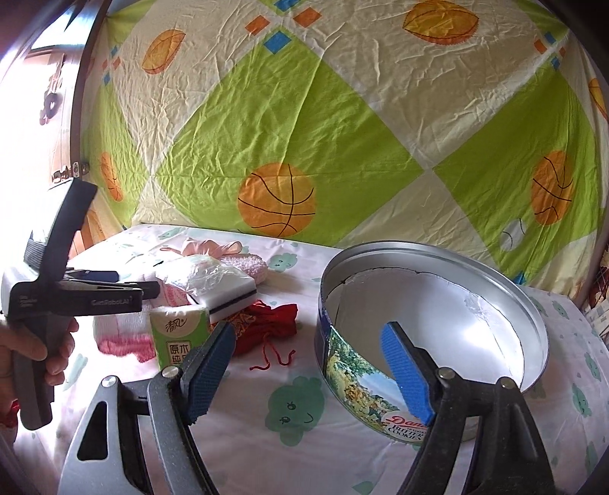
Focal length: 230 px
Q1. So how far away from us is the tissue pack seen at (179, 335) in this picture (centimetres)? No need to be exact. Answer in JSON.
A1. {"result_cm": 16}

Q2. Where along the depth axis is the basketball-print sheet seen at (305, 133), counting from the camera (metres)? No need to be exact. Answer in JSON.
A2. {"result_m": 0.33}

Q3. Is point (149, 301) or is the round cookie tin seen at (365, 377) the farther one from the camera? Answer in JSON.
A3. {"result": "point (149, 301)"}

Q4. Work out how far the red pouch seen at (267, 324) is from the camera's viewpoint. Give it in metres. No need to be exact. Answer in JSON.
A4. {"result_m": 0.22}

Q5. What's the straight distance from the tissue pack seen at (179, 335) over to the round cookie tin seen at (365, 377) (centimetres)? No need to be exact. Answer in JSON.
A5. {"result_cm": 14}

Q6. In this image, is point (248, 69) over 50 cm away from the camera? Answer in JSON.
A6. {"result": false}

